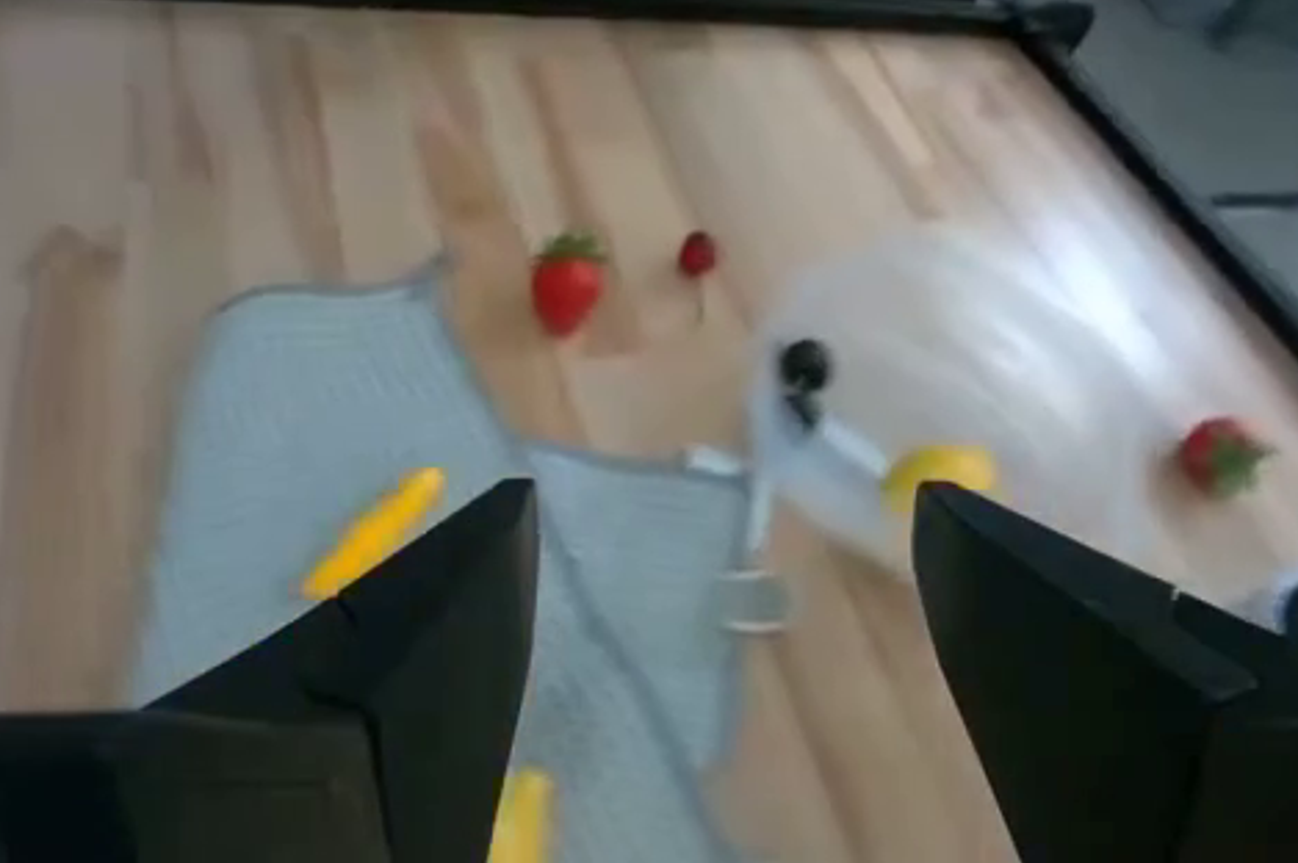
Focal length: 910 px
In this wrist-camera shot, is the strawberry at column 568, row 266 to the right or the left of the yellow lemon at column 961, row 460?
left

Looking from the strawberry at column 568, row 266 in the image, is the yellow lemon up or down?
down

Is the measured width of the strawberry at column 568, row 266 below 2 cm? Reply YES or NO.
NO

